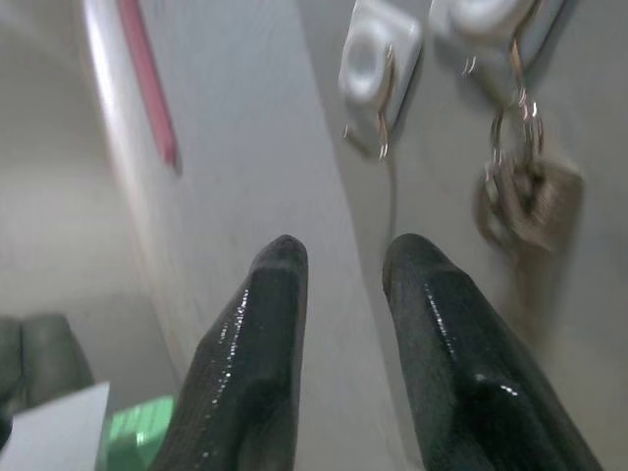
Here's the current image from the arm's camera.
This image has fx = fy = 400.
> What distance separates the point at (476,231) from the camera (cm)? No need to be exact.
The point at (476,231) sits about 14 centimeters away.
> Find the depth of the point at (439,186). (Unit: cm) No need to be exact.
15 centimeters, roughly.
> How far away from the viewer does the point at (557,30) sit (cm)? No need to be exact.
10 centimeters or so.
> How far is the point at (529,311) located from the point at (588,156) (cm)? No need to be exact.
The distance is about 5 centimeters.
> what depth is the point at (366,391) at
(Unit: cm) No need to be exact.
The point at (366,391) sits about 25 centimeters away.
